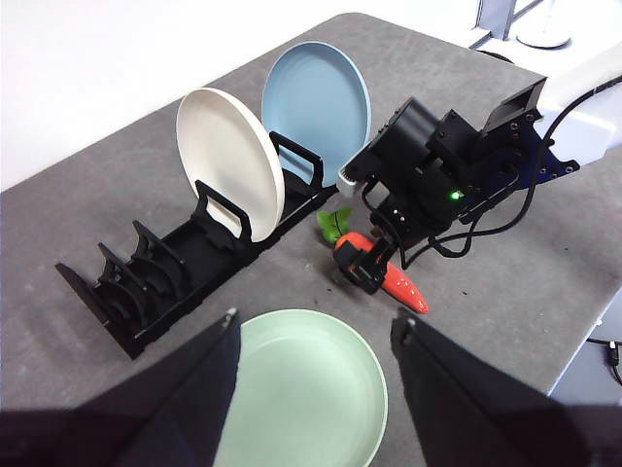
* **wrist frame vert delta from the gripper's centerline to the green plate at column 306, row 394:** Down 10 in
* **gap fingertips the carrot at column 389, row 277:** 16 in
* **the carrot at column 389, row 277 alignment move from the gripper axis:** Right 3 in; down 6 in
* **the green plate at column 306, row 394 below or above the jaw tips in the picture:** Below
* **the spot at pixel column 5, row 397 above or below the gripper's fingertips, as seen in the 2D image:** Below
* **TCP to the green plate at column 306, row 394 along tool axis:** 10 in
